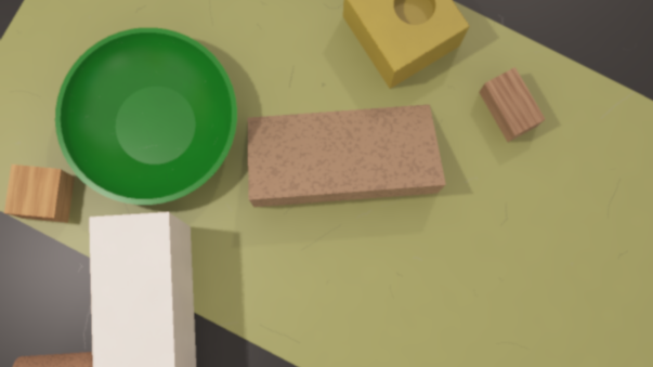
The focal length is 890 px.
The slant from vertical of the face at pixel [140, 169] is 58 deg.
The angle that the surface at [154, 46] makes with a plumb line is 37 deg.
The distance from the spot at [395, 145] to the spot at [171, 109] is 16 centimetres.
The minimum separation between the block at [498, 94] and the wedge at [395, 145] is 4 centimetres.
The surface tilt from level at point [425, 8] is 1 deg.
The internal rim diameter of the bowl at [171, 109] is 11 centimetres.
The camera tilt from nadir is 8 deg.
